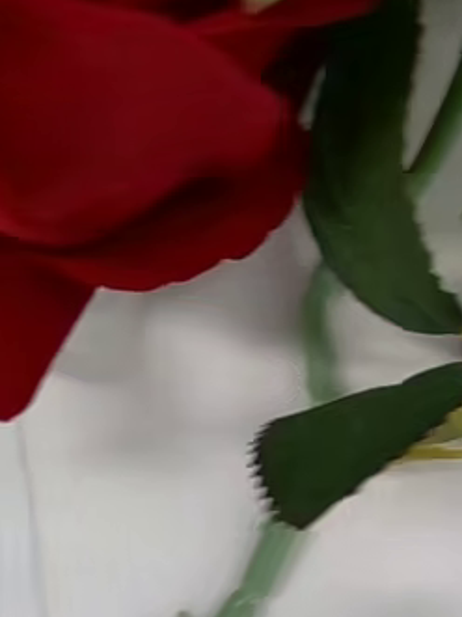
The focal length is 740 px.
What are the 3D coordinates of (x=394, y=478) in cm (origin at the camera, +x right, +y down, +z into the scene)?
(2.9, 3.1, 13.2)

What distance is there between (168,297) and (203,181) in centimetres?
3.9

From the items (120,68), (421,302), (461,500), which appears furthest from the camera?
(461,500)

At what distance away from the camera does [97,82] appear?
0.242ft

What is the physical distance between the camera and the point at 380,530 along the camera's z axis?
0.134 meters

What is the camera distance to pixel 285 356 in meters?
0.134

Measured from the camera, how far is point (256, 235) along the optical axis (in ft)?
0.349

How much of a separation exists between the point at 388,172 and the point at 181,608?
0.103 m

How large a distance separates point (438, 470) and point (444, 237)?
4.1cm

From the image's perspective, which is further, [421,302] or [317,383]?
[317,383]

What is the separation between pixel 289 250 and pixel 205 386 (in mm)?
31

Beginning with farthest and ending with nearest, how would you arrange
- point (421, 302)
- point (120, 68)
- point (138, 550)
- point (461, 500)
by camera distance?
point (138, 550) → point (461, 500) → point (421, 302) → point (120, 68)

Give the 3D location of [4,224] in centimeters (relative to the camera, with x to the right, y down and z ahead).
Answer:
(-2.5, -0.9, 8.2)

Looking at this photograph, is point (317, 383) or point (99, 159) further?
point (317, 383)

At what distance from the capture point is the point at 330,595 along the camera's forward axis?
0.457 feet

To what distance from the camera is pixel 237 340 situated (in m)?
0.136

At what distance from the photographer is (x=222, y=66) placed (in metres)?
0.074

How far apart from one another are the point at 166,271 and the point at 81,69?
0.123ft

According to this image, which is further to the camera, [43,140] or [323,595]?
[323,595]

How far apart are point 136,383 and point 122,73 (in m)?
0.081

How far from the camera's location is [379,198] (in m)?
0.091

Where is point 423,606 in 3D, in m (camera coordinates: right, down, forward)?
(0.035, 0.055, 0.134)

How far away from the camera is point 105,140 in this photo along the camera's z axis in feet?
0.262
